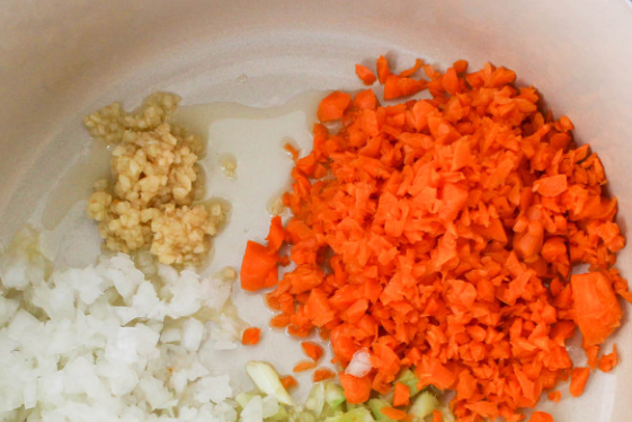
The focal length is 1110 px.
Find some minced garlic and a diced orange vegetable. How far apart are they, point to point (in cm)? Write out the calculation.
Minced garlic: pixel (152, 184), depth ≈ 33.4 cm
Diced orange vegetable: pixel (448, 243), depth ≈ 30.5 cm
Difference across the image ≈ 8.7 cm
Depth difference = 33.4 - 30.5 = 2.9 cm
Straight-line distance = sqrt(difference across the image^2 + depth difference^2) = sqrt(8.7^2 + 2.9^2) = 9.2 cm
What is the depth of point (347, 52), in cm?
35.5
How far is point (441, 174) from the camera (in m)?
0.308
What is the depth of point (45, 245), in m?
0.348
